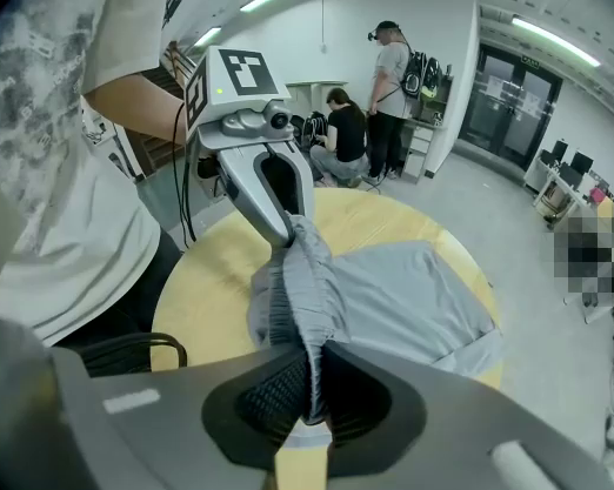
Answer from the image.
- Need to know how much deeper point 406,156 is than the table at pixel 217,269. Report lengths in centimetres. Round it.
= 151
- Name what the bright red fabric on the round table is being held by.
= The fabric is grey rather than red, and it is held by the grippers.
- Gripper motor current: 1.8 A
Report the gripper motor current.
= 1.8 A
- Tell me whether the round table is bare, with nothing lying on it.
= No, a piece of grey fabric is lying on the round table.
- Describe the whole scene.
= Two grippers hold the gathered edge of a grey piece of fabric over a round, light wood table, with a person in a light shirt standing at the left. In the background of the room, one person crouches and another stands wearing a cap, near some backpacks. There are dark double doors and a desk with electronics towards the right.
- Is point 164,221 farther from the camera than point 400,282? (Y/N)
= Y
